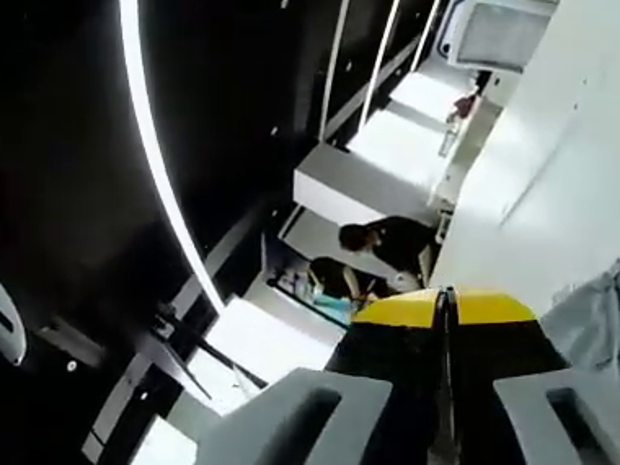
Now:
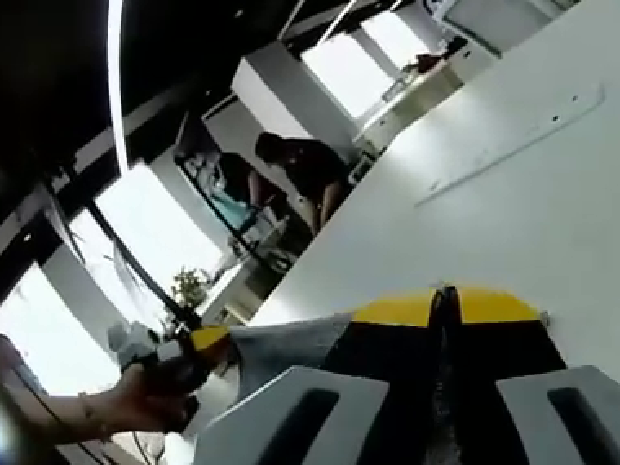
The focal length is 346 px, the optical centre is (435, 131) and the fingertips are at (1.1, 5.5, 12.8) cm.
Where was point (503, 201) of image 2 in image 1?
[562, 203]
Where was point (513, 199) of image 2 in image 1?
[569, 199]
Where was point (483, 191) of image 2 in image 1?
[544, 200]
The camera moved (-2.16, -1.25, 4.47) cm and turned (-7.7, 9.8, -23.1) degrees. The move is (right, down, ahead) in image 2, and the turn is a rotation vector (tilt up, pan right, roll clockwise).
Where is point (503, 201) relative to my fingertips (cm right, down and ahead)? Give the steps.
In image 1: (562, 203)
Lens distortion: too large to triangulate
Estimated depth ≈ 31.2 cm
Right of the camera ≈ 6.3 cm
Down from the camera ≈ 6.5 cm
Offset = (right, down, depth) - fingertips = (6.3, 6.5, 31.2) - (1.1, 5.5, 12.8) = (5.2, 1.0, 18.4) cm
Would the fingertips close on that exact spot? no
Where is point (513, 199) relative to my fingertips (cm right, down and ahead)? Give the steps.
In image 1: (569, 199)
Lens distortion: too large to triangulate
Estimated depth ≈ 30.1 cm
Right of the camera ≈ 7.0 cm
Down from the camera ≈ 6.1 cm
Offset = (right, down, depth) - fingertips = (7.0, 6.1, 30.1) - (1.1, 5.5, 12.8) = (5.9, 0.6, 17.3) cm
Would the fingertips close on that exact spot? no
